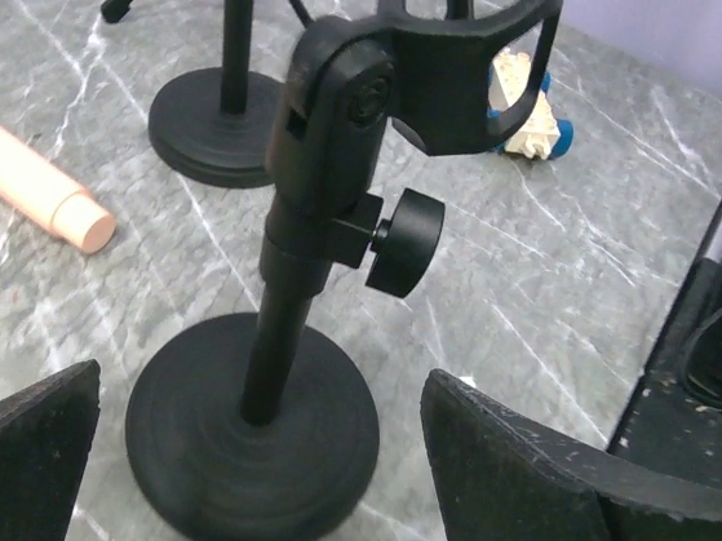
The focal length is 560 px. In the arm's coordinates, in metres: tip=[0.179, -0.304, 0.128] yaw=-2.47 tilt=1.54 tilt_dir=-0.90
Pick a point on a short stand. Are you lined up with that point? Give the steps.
Short stand: pixel (252, 433)
Going straight down, the gripper lands at: (231, 501)
Offset right in the image ~ 0.007 m
Offset up in the image ~ 0.029 m
Image right, in the arm's axes = (cos(yaw), sin(yaw)) = (cos(-2.47), sin(-2.47)) = (-0.783, -0.622)
Image up, in the arm's axes = (-sin(yaw), cos(yaw)) = (0.622, -0.783)
Move = offset right * image right + offset up * image up = 0.007 * (-0.783, -0.622) + 0.029 * (0.622, -0.783) = (0.013, -0.027) m
New position = tip + move = (0.179, -0.304) + (0.013, -0.027) = (0.192, -0.331) m
Distance to move = sqrt(0.013**2 + (-0.027)**2) = 0.030 m
Lined up (within 0.02 m)? 0.030 >= 0.02, so no
